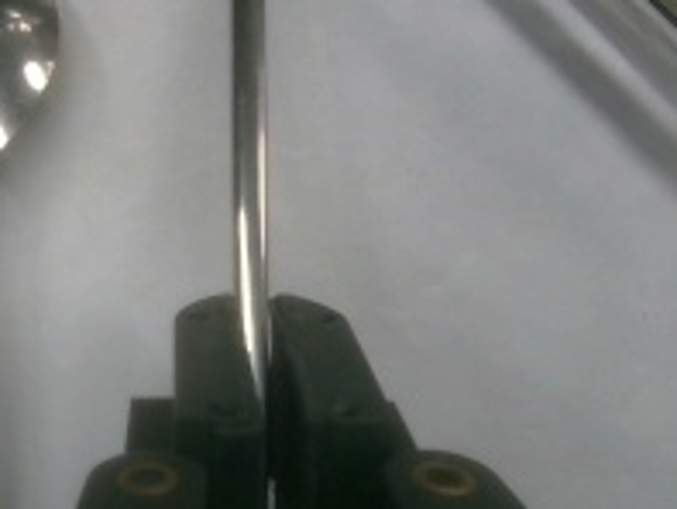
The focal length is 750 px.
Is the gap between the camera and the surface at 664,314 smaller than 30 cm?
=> Yes
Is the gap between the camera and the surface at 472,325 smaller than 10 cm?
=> No
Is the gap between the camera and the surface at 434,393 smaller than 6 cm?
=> No
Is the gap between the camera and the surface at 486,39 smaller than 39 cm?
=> Yes
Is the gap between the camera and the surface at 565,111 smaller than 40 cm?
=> Yes
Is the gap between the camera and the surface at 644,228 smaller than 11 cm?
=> No
